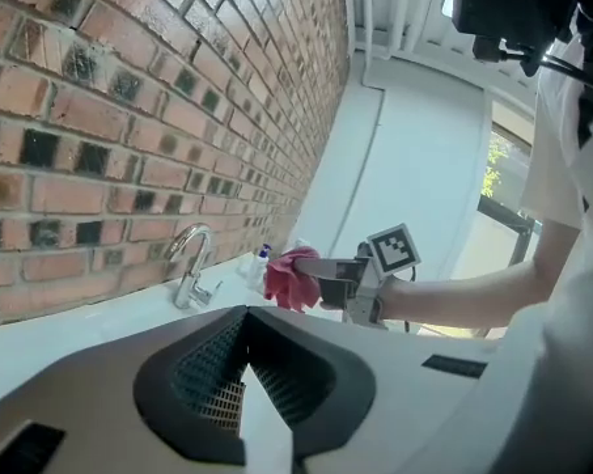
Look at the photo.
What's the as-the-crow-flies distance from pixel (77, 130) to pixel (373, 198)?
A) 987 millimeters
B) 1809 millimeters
B)
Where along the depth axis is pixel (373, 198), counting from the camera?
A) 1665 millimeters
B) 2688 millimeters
A)
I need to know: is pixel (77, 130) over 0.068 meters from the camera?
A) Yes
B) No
A)
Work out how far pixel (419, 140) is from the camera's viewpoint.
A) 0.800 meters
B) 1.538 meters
B)
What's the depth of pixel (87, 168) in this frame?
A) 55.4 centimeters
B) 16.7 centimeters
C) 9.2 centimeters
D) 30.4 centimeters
B)
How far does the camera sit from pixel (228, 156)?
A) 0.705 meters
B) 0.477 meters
B)
